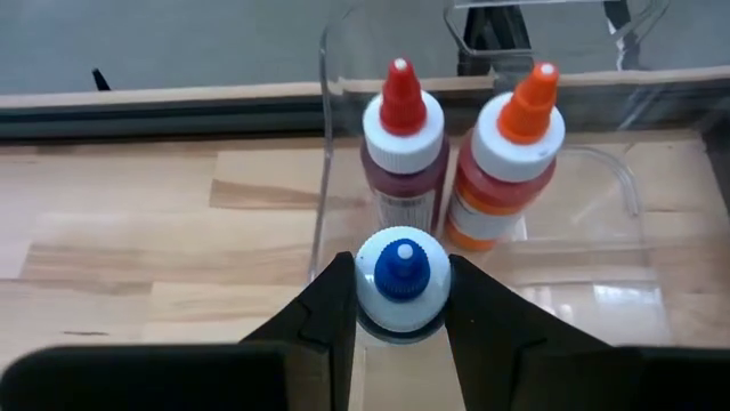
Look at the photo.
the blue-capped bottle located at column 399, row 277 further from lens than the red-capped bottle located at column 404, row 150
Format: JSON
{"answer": false}
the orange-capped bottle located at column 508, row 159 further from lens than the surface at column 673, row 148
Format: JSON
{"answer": false}
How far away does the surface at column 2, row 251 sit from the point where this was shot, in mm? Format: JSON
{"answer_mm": 239}
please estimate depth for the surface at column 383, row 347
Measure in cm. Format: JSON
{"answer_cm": 19.3}
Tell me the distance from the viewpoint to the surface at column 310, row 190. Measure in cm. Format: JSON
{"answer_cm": 23.2}
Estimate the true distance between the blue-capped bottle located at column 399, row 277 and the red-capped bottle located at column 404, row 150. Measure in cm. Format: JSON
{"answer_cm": 4.9}
